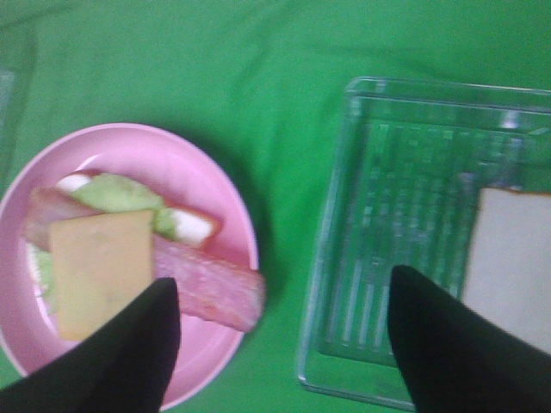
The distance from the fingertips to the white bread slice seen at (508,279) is 9.7 inches.
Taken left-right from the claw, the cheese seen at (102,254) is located 4.8 inches left.
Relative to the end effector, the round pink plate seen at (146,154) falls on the left.
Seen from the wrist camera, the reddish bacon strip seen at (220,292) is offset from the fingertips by 1.4 inches left.
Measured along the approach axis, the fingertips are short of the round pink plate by 8.7 inches.
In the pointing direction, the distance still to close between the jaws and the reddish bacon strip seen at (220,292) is 6.0 inches.
